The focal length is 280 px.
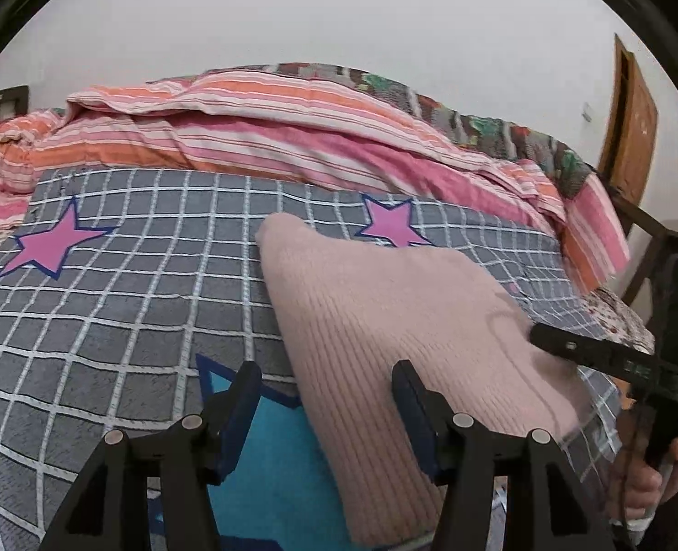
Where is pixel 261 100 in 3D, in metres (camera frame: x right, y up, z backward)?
(-0.108, 0.255, -0.340)

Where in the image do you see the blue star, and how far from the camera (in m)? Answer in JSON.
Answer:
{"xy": [263, 472], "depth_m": 0.104}

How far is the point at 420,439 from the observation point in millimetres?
81

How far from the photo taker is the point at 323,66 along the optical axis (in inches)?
18.48

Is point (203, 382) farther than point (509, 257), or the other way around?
point (509, 257)

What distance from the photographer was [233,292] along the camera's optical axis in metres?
0.226

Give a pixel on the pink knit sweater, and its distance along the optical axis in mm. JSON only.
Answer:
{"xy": [404, 307], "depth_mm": 184}

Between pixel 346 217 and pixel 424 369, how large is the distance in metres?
0.286

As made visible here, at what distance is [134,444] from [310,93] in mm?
467

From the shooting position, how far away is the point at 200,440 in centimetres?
6.4

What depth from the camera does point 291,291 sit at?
19.1 centimetres

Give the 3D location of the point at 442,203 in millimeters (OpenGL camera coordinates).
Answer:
(168, 119, -425)

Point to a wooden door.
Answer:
[628,124]

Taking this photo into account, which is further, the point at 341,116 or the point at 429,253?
the point at 341,116

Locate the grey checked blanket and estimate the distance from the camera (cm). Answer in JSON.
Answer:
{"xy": [125, 307], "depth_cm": 17.0}

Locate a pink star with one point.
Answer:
[52,247]

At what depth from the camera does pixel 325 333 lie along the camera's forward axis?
15.5 cm

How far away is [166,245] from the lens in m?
0.268

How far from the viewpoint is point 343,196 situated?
0.400 meters

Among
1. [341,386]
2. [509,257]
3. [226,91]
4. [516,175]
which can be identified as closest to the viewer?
[341,386]

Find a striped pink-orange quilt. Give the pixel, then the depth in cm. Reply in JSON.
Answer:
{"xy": [263, 128], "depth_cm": 35.5}

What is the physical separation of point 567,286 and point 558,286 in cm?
3.7

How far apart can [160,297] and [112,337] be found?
57mm
